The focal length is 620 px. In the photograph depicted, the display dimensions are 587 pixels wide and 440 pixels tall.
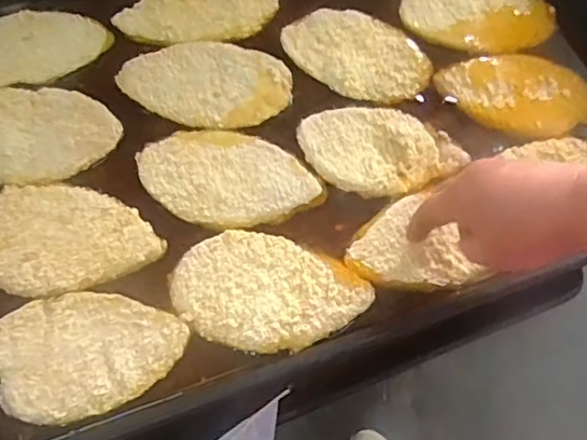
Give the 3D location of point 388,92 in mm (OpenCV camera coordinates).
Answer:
(82, -111, 531)

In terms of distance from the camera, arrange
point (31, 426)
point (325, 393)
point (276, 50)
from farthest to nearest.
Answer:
point (276, 50)
point (325, 393)
point (31, 426)

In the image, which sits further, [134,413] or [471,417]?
[471,417]

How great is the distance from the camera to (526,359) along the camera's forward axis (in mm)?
1261

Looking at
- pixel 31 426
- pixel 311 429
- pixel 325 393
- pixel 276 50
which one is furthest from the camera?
pixel 311 429

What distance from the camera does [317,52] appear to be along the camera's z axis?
54.5cm

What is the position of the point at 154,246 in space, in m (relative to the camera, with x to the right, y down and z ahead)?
(-0.106, 0.020, 0.469)

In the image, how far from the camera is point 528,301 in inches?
19.40

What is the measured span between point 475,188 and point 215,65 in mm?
259

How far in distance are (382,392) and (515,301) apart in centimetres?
76.5

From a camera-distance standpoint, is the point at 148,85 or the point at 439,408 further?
the point at 439,408

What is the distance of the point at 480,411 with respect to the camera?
1248 millimetres

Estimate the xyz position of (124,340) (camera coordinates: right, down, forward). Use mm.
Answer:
(-121, 86, 444)

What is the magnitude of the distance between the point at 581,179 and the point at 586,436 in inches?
41.27

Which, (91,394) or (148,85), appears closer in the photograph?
(91,394)

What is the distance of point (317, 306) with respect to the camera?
45.7 cm

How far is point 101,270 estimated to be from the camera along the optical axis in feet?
1.51

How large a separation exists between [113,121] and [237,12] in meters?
0.15

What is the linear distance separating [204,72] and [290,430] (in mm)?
845

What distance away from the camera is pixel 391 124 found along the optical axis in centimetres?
51.7

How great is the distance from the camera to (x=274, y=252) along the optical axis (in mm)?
471

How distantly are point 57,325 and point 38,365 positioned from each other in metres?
0.03

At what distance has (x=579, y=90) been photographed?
1.777 ft
